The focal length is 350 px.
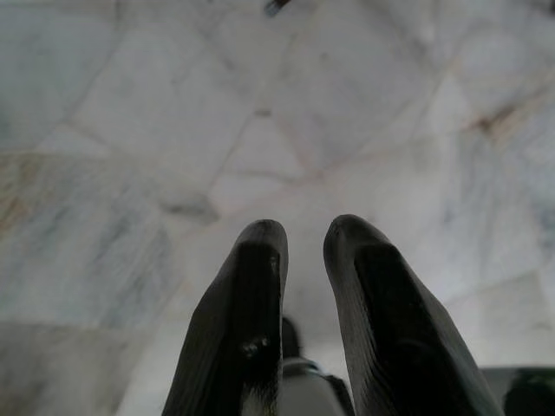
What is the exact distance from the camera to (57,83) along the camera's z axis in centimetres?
82.1

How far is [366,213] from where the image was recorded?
0.718m

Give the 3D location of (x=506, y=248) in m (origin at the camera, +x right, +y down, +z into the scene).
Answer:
(0.464, 0.085, 0.720)

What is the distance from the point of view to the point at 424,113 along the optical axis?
31.16 inches

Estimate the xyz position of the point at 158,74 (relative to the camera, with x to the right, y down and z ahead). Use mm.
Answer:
(-279, -301, 797)

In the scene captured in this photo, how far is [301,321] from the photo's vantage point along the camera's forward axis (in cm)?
68.4

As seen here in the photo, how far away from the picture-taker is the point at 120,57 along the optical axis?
0.818 metres

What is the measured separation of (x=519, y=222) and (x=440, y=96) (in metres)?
0.323

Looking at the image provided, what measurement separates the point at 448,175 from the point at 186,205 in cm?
55.3

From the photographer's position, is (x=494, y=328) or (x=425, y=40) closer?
(x=494, y=328)

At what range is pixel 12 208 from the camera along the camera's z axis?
2.357 feet

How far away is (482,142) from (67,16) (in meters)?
1.010

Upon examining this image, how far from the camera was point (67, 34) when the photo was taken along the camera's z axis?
0.833 meters

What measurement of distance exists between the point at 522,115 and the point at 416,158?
0.288 metres

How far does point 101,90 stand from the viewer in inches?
31.84

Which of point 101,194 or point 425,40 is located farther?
point 425,40

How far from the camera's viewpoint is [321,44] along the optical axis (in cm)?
81.8

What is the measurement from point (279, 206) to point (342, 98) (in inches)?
11.39

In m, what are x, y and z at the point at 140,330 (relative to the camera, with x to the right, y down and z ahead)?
(-0.271, 0.238, 0.673)

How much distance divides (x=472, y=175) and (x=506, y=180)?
75mm

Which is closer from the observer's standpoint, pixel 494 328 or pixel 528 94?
pixel 494 328
